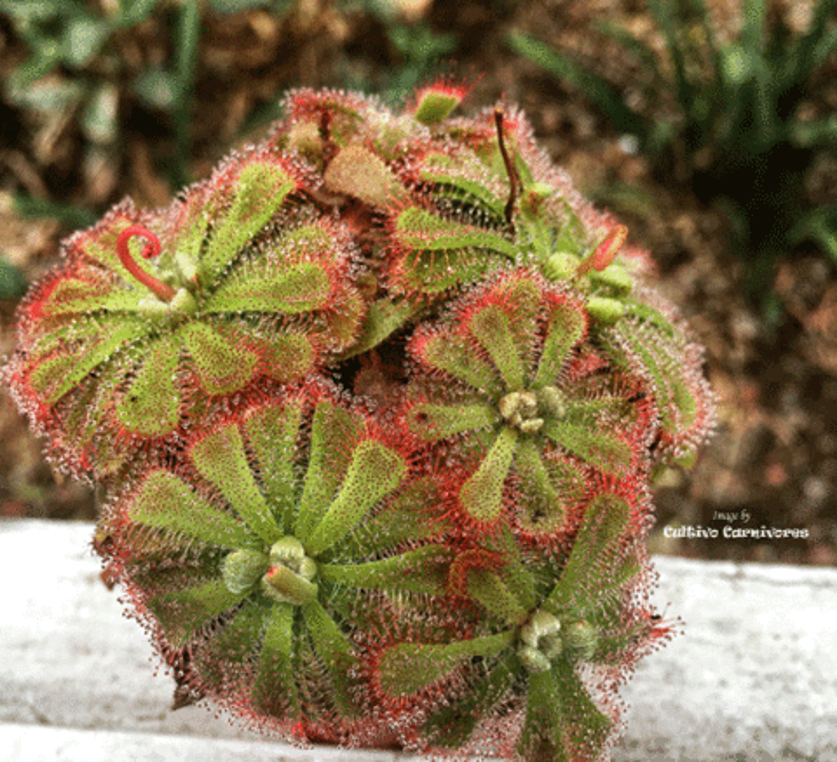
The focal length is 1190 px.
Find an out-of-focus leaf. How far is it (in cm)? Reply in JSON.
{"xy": [585, 84], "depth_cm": 27.5}
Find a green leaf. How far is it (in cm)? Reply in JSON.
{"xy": [325, 464], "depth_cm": 16.4}
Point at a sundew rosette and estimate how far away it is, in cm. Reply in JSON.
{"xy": [278, 558], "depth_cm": 15.9}
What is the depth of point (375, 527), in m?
0.16
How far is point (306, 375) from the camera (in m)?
0.17
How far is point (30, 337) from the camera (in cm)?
18.0
